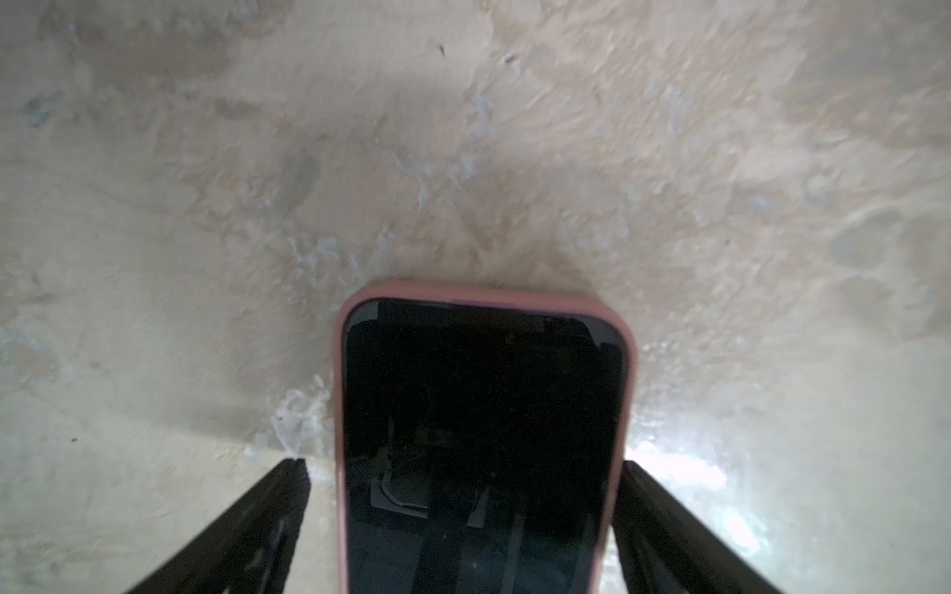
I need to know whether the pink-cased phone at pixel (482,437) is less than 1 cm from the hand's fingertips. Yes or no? No
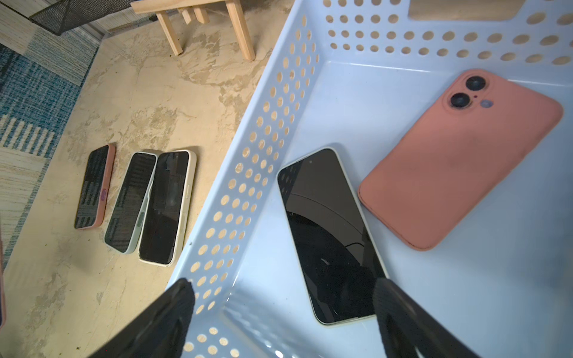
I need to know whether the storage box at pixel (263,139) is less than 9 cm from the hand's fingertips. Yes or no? No
